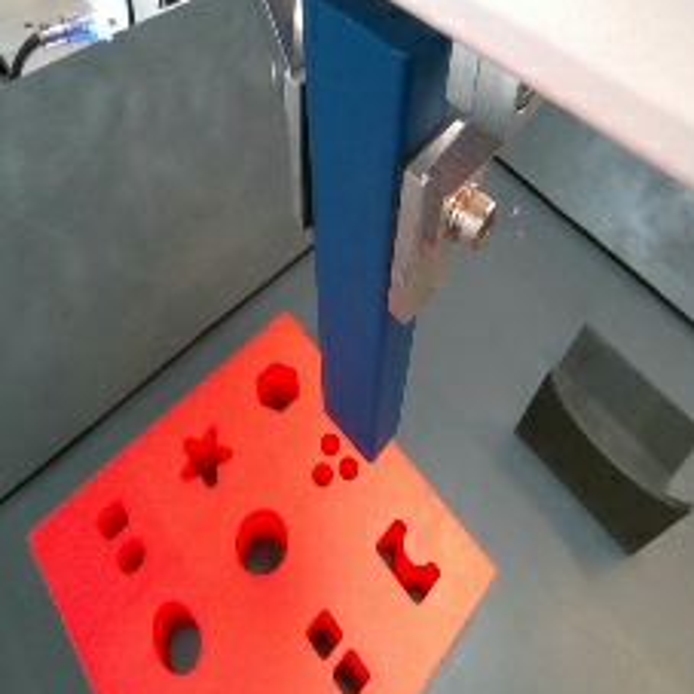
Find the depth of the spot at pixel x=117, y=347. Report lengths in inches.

16

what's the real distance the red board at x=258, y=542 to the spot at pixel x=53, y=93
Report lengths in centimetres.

31

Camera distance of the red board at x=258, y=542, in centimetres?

36

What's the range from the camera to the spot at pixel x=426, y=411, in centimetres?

44

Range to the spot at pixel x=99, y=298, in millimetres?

396

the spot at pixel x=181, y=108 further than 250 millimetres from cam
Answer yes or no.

Yes

